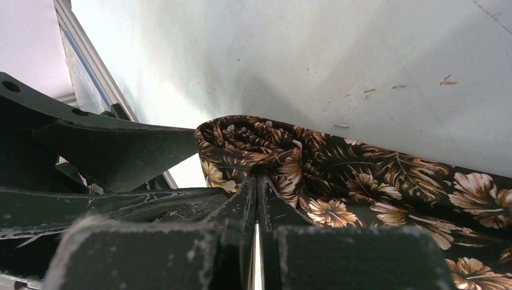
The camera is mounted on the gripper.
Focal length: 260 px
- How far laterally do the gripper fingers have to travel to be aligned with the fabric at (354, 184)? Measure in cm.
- right: 4.7 cm
